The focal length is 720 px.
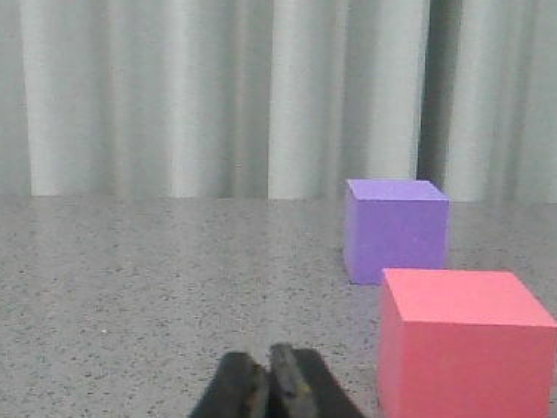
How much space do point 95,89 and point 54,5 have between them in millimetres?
84

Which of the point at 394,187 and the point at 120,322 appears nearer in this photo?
the point at 120,322

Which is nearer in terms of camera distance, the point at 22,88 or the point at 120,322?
the point at 120,322

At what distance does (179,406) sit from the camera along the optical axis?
1.071 ft

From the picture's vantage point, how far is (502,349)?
28.1cm

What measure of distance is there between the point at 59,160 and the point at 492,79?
417 millimetres

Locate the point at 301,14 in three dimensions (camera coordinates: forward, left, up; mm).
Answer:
(668, -21, 177)

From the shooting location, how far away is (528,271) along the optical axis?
0.518m

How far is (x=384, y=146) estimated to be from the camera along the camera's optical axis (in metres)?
0.712

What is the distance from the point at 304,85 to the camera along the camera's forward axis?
0.689 metres

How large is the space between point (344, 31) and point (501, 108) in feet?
0.553

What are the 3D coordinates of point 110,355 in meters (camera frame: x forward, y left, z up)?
(0.376, 0.088, -0.076)

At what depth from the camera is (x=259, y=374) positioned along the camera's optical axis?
109mm

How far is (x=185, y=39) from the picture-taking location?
66.7 cm

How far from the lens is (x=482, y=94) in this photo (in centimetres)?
69.0

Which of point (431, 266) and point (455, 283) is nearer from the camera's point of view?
point (455, 283)

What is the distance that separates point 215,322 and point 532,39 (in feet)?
1.499

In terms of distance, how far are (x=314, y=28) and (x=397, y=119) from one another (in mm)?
116

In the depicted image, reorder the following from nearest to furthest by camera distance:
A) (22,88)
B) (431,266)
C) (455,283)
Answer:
(455,283) < (431,266) < (22,88)

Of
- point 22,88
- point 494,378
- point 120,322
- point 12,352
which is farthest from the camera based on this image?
point 22,88

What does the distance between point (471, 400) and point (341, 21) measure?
47.8 cm

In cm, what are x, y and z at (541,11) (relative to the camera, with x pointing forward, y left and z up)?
(69.6, -24.6, 18.5)

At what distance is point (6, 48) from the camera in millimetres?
686
